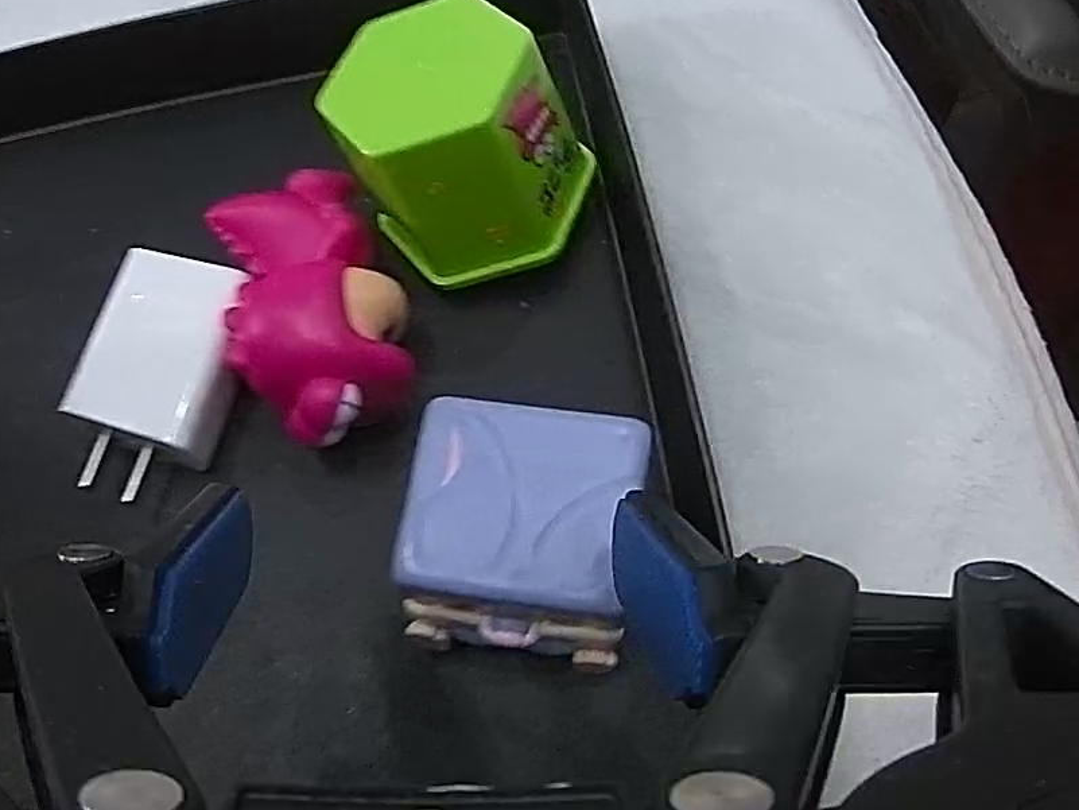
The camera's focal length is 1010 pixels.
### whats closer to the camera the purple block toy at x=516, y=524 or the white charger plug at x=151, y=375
the purple block toy

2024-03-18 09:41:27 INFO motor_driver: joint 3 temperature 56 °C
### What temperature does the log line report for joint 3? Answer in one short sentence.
Joint 3 is reported at 56 °C.

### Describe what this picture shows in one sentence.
An open gripper with blue pads reaches over a black tray holding a white plug, a pink toy figure, a green hexagonal container and a light purple suitcase-like box.

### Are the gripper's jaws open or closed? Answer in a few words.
The jaws are open.

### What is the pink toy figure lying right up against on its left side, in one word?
Charger

